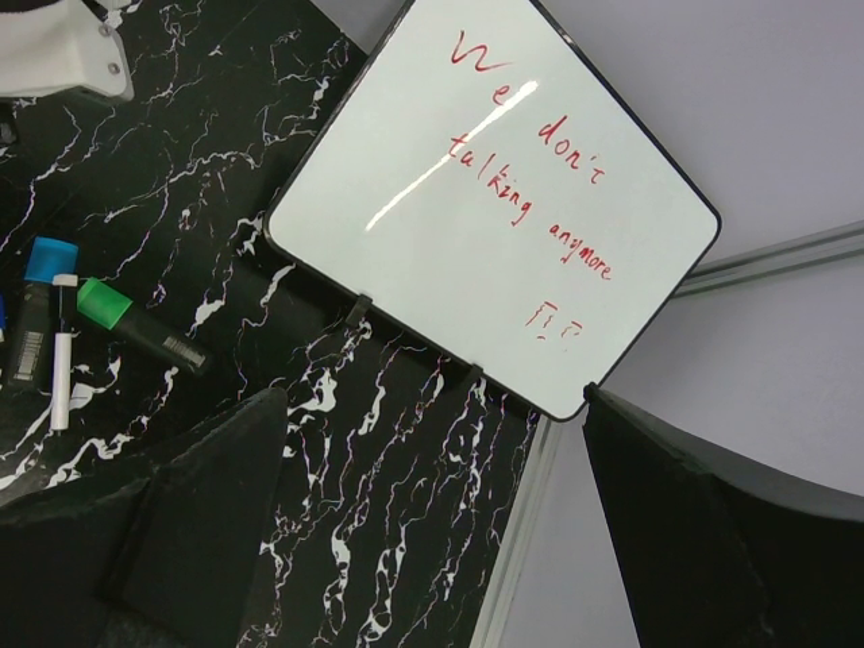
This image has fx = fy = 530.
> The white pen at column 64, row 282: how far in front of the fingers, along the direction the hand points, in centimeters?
17.9
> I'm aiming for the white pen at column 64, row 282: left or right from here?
left
